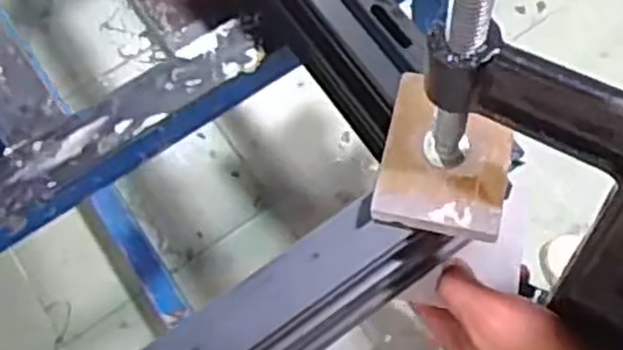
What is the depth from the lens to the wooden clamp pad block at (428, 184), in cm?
39.2
